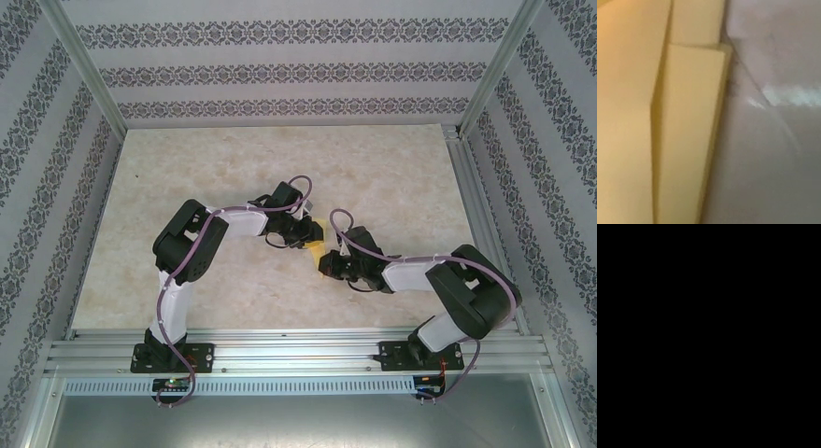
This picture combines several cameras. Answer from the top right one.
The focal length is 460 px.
The scene depth at pixel [748, 223] is 8.0 centimeters.
Seen from the camera, the folded strip at [624, 147] lies at a depth of 9.0 centimeters.
The range from the camera to pixel [600, 94] is 9.3 centimeters.
